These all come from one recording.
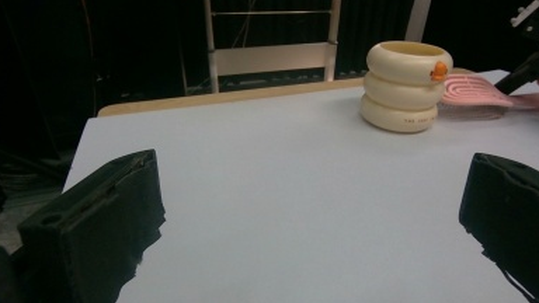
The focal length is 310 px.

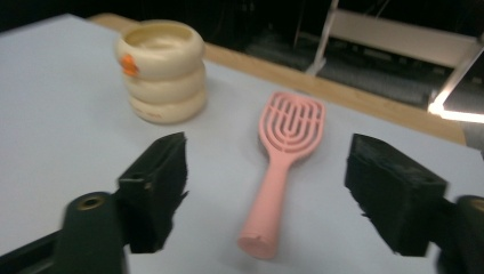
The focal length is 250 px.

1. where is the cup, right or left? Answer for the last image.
left
